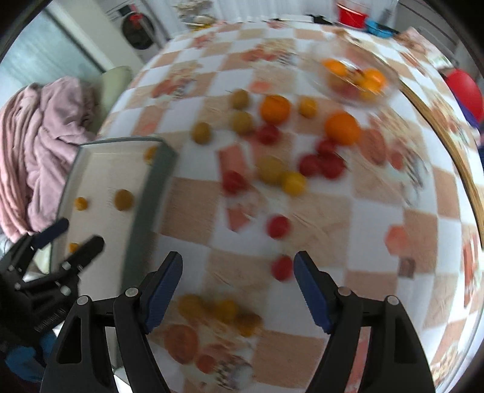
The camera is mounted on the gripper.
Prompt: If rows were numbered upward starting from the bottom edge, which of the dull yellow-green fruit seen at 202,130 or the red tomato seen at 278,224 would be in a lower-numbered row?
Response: the red tomato

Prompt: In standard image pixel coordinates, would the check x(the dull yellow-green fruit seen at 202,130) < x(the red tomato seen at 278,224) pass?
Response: yes

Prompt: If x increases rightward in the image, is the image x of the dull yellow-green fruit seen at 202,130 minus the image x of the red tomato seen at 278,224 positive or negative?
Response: negative

